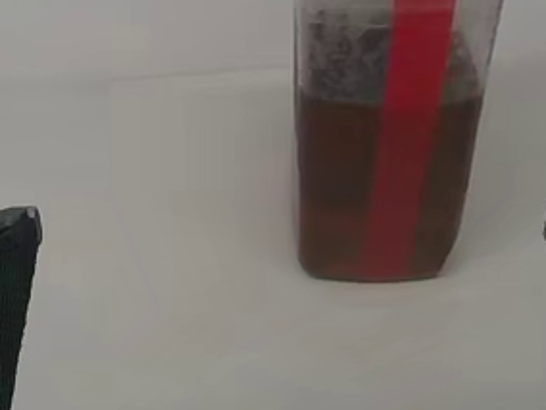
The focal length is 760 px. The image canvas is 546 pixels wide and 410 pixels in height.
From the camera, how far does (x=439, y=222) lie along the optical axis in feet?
0.63

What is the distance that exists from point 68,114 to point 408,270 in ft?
0.43

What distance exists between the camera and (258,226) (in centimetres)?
22.3

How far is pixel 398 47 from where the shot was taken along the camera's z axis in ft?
0.53

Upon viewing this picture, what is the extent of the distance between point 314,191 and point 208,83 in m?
0.10

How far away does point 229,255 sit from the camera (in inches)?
8.49

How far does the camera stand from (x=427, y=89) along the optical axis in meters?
0.17

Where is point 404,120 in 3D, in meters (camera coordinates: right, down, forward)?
(0.030, -0.019, 0.172)

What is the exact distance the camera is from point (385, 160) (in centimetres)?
17.9

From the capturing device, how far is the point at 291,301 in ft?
0.67

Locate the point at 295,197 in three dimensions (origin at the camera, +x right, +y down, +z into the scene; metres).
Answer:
(0.008, -0.003, 0.232)

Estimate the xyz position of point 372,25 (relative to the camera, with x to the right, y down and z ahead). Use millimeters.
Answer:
(21, -38, 159)

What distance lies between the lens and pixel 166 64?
11.14 inches

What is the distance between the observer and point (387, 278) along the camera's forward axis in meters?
0.20
